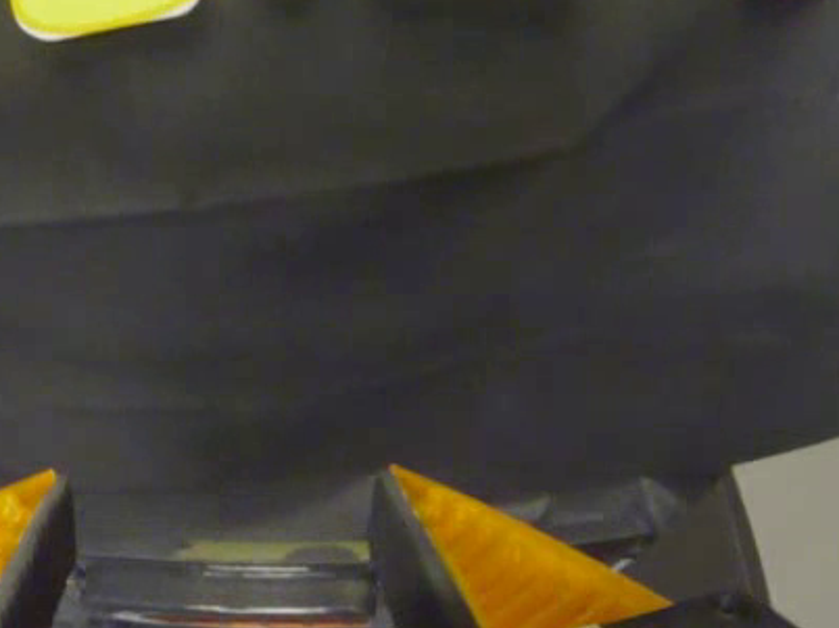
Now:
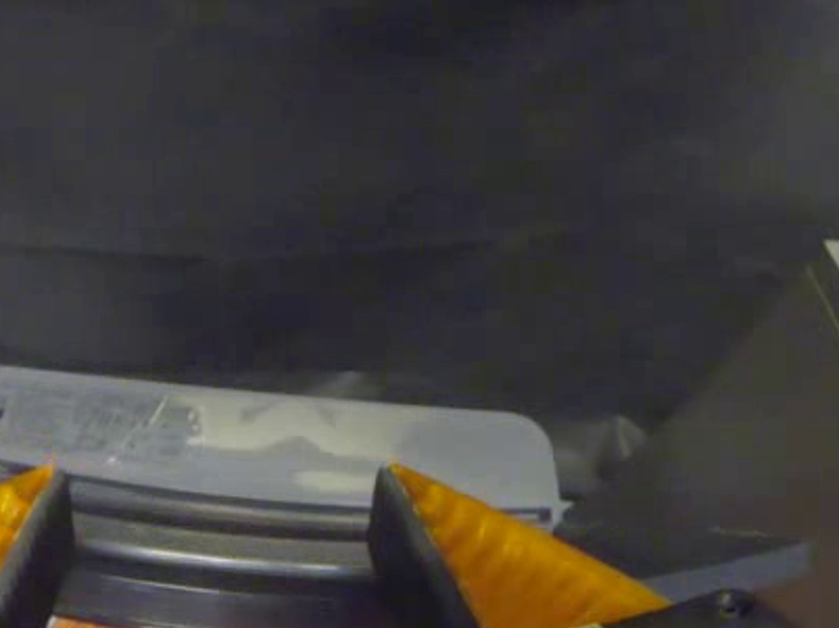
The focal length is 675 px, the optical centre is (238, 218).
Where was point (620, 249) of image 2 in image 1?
[615, 348]
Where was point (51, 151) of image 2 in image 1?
[73, 340]
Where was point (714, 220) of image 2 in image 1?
[703, 307]
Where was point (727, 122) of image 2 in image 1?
[703, 228]
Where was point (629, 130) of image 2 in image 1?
[606, 256]
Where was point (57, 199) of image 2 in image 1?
[85, 375]
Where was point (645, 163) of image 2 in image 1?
[627, 279]
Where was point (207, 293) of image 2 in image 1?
[235, 432]
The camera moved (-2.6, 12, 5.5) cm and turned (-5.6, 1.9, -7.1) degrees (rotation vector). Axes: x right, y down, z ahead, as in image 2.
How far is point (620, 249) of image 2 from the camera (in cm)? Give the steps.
Match in image 1: (615, 348)
Lens distortion: too large to triangulate
Depth ≈ 66.2 cm
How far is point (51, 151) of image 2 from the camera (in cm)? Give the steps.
Match in image 1: (73, 340)
Lens distortion: too large to triangulate
Depth ≈ 57.7 cm
